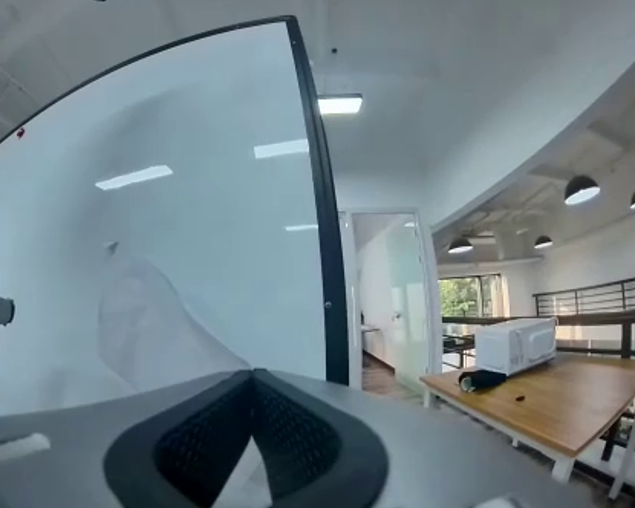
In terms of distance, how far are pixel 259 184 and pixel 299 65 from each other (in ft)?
0.667

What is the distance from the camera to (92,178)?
21.7 cm

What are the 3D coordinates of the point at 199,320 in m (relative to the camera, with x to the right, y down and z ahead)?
(-0.109, 0.065, 0.194)

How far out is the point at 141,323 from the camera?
0.610ft

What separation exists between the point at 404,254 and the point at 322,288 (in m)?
3.310

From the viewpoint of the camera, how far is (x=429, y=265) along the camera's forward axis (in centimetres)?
305.0

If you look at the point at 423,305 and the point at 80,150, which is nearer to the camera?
the point at 80,150

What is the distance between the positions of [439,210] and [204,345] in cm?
344.0

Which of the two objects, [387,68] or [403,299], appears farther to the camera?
[403,299]

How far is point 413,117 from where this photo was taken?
8.953 feet

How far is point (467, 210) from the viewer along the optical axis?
2679 millimetres

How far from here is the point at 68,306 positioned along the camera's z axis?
177 mm

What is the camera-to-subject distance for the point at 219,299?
200 mm

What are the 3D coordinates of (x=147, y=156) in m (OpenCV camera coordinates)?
(-0.210, -0.128, 0.229)

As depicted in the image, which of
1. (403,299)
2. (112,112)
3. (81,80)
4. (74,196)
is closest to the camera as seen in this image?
(74,196)

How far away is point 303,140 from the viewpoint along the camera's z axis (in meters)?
0.246

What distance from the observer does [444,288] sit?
361.7cm

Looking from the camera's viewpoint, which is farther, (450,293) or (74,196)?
(450,293)

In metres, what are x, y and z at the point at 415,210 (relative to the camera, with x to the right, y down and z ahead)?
(1.345, -0.580, 3.165)

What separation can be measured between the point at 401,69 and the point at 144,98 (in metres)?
3.002

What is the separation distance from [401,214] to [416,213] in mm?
207

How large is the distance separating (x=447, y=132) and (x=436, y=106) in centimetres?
34.6

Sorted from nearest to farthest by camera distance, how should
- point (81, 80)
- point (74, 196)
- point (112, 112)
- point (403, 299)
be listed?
1. point (74, 196)
2. point (112, 112)
3. point (81, 80)
4. point (403, 299)
